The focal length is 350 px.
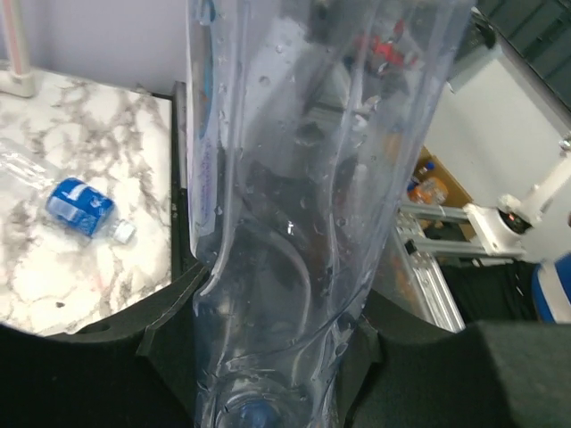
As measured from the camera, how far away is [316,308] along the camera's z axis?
9.5 centimetres

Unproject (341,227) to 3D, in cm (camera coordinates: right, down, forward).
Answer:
(1.3, 0.2, 8.6)

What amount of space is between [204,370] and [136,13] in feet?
2.41

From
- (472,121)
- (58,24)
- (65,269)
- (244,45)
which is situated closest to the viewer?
(244,45)

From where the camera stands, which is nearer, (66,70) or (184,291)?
(184,291)

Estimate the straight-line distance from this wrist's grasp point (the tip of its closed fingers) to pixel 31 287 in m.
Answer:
0.45

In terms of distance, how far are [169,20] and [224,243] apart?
727mm

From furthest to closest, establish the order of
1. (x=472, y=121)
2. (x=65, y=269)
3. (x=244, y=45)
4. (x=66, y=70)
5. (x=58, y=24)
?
1. (x=472, y=121)
2. (x=66, y=70)
3. (x=58, y=24)
4. (x=65, y=269)
5. (x=244, y=45)

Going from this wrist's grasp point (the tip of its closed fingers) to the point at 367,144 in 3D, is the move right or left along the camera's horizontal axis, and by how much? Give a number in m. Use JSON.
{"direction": "right", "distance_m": 0.024}

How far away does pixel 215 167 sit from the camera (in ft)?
0.26

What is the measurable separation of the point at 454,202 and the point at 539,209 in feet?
1.79

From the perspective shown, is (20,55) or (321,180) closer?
(321,180)

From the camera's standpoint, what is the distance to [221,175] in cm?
8.1

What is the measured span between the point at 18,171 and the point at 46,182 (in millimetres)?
41

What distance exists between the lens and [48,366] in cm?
4.5

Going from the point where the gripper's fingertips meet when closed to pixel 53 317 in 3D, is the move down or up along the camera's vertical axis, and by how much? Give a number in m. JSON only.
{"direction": "down", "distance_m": 0.108}

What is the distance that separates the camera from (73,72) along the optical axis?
714 millimetres

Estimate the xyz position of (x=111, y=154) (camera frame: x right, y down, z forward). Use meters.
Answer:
(-0.311, -0.112, 0.612)

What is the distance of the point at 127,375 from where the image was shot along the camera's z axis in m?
0.06

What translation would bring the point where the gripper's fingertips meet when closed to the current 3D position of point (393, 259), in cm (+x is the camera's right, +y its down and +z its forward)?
(24.4, 7.6, 64.5)

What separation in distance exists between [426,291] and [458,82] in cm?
43.8

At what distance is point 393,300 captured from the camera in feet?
2.44

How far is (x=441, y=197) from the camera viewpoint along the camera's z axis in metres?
1.39

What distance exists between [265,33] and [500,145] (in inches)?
85.63

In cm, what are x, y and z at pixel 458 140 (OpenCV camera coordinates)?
(102.2, -47.0, 209.2)

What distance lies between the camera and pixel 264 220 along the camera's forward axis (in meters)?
0.09

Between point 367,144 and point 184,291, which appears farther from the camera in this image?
point 184,291
